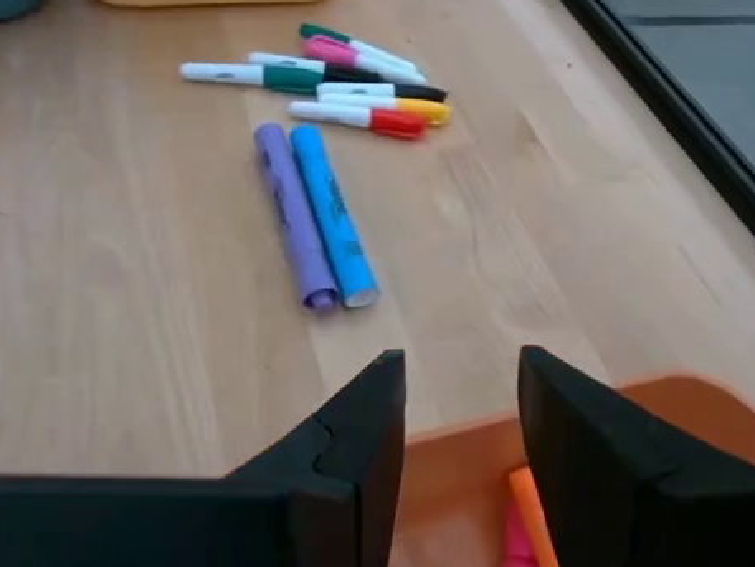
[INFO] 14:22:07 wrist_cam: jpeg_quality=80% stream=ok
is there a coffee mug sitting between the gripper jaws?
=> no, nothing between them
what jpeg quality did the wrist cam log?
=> 80%
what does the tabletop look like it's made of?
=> It looks like light-coloured wood.
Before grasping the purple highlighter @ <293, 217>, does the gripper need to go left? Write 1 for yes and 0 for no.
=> 1
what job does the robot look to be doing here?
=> sorting markers into bins
